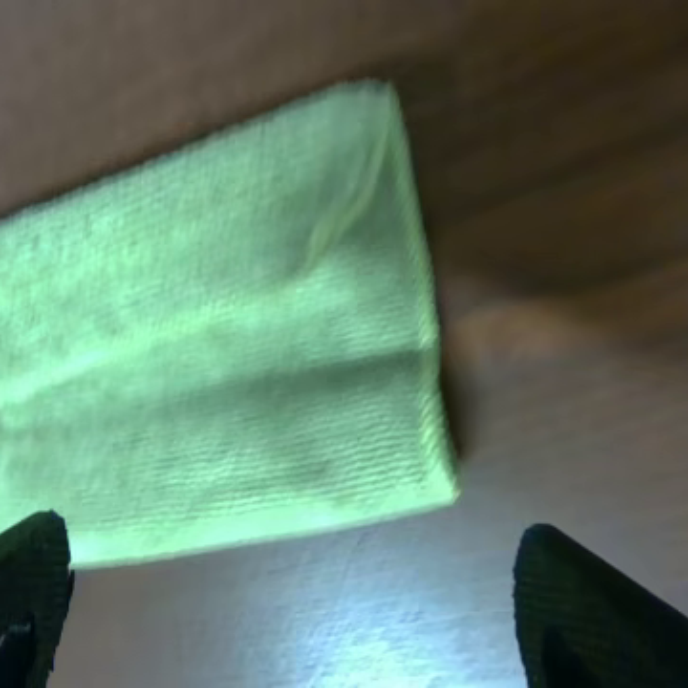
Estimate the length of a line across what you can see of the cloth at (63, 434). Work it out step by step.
True size ≈ 12.5 cm
Endpoints: (25, 210), (86, 566)
Apparent size = √((86 − 25)² + (566 − 210)²) = 361 px
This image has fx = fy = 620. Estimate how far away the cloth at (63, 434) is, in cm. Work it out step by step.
Depth = focal length × true size ÷ apparent size = 620 × 12.5 ÷ 361 = 21.5 cm
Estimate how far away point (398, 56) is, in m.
0.173
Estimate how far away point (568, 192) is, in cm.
15.9
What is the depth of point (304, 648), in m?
0.187
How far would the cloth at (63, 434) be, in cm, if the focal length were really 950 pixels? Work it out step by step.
Depth = focal length × true size ÷ apparent size = 950 × 12.5 ÷ 361 = 32.9 cm
